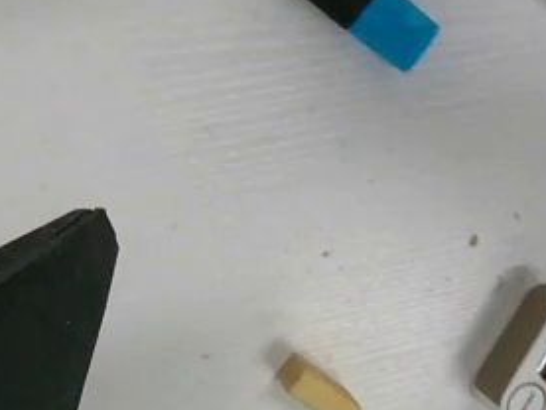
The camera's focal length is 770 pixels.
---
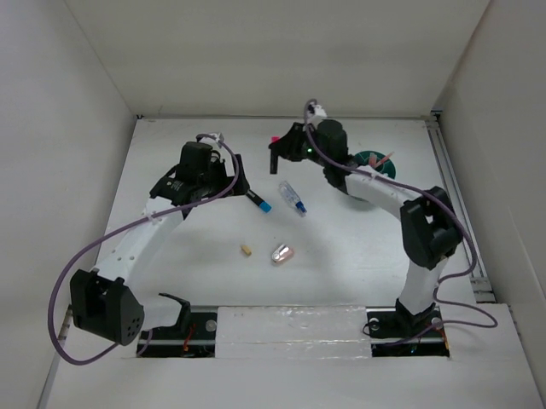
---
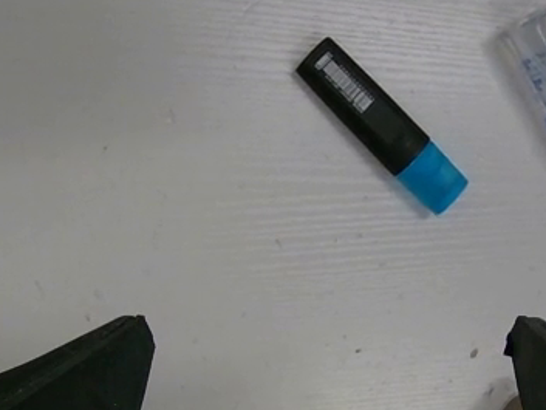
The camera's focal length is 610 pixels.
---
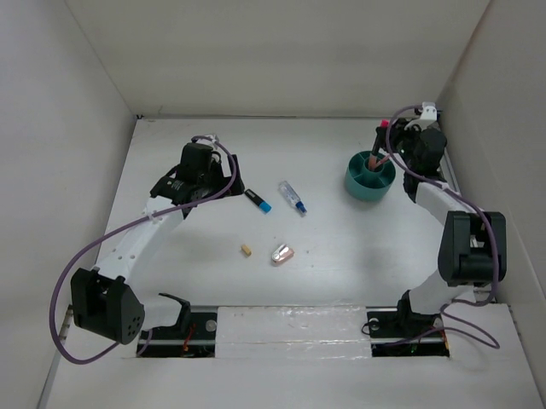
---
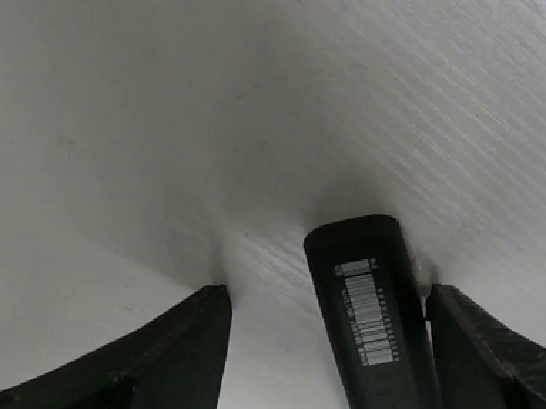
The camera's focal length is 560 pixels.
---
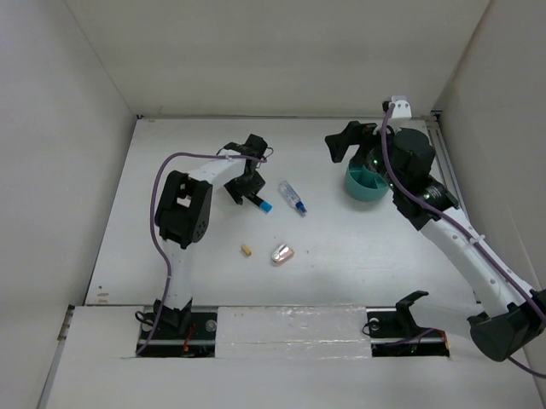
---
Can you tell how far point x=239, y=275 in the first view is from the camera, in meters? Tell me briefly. About 0.329 m from the camera.
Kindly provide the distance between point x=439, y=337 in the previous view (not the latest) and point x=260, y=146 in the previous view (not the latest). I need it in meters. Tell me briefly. Around 0.061 m.
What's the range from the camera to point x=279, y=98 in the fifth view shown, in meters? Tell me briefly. Depth: 0.124 m.
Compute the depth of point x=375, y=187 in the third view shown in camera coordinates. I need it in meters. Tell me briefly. About 0.318 m.
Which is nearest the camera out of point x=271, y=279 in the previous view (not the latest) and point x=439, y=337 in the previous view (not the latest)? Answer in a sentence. Point x=439, y=337 in the previous view (not the latest) is closer to the camera.
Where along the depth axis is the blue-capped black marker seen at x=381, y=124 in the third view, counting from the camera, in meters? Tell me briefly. Close to 0.302 m.
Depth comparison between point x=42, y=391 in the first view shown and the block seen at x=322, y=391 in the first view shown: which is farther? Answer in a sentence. It's the block seen at x=322, y=391 in the first view shown.
